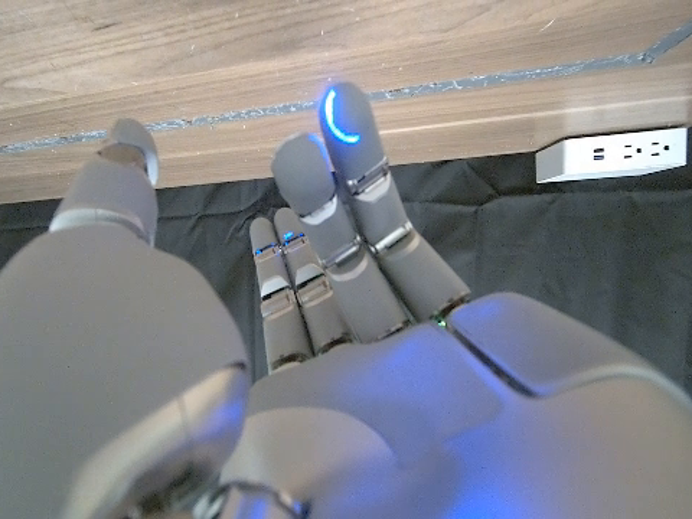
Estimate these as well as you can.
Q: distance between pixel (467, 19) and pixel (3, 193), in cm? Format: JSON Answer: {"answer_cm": 74.5}
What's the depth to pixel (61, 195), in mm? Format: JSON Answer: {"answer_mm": 546}
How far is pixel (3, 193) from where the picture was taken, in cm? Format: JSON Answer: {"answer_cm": 49.0}
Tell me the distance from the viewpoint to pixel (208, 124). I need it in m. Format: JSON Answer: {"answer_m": 0.307}
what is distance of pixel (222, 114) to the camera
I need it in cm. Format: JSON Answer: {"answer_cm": 29.2}
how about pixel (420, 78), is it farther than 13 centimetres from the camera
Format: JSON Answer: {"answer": true}
